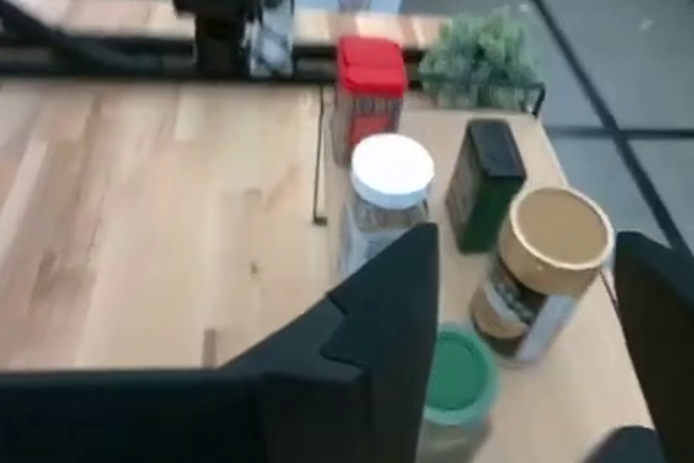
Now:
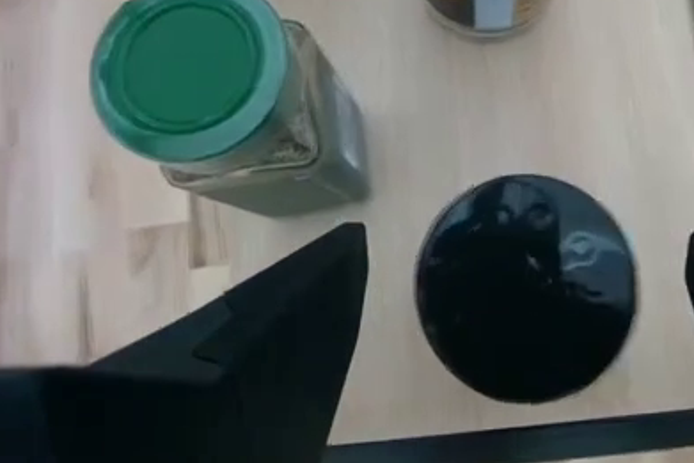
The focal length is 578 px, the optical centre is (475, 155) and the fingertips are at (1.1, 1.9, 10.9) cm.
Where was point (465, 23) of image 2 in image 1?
[507, 355]
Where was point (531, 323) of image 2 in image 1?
out of view
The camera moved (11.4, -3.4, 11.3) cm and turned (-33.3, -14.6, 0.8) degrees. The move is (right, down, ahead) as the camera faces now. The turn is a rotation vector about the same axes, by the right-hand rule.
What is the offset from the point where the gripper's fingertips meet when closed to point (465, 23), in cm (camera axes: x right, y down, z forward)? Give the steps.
In image 1: (507, 355)
Lens distortion: small
Without the rotation = (507, 355) rotated by (33.3, 14.6, -0.8) degrees = (662, 6)
Disparity in x = 662 - 465 = 197 px
Pixels from centre = 662 - 475 = 187 px
Depth = (focal length * move right - pixels from centre * move ahead) / disparity = (578 * 11.4 - 187 * 11.3) / 197 = (6589.2 - 2113.1) / 197 = 4476.1 / 197 = 22.7 cm
Right of the camera = (x - centre x) * depth / focal length = (465 - 475) * 22.7 / 578 = -0.4 cm
Down from the camera = (y - centre y) * depth / focal length = (23 - 155) * 22.7 / 578 = -5.2 cm
From the fingertips = (right, down, depth) - fingertips = (-0.4, -5.2, 22.7) - (1.1, 1.9, 10.9) = (-1.5, -7.1, 11.8) cm
Is that point where the fingertips would close? no
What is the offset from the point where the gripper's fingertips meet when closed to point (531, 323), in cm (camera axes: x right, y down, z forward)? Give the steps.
In image 1: out of view, so can't triangulate
Depth ~ 10.6 cm
Right of the camera = (x - centre x) * depth / focal length = (531 - 475) * 10.6 / 578 = 1.0 cm
Down from the camera = (y - centre y) * depth / focal length = (323 - 155) * 10.6 / 578 = 3.1 cm
From the fingertips = (right, down, depth) - fingertips = (1.0, 3.1, 10.6) - (1.1, 1.9, 10.9) = (-0.1, 1.2, -0.3) cm
Is that point where the fingertips would close? maybe
